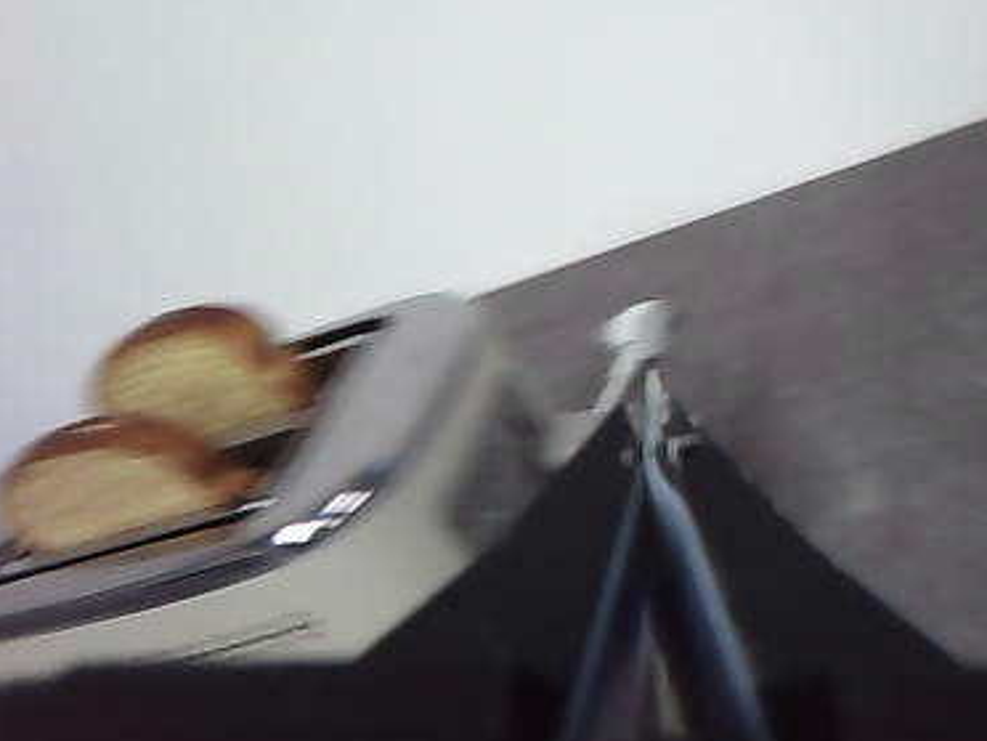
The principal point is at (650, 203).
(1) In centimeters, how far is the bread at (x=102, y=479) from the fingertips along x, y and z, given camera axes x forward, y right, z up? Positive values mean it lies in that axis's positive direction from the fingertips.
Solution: (30.9, -20.1, -7.6)
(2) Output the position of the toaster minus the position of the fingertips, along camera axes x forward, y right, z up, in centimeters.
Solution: (28.3, -8.4, -6.4)
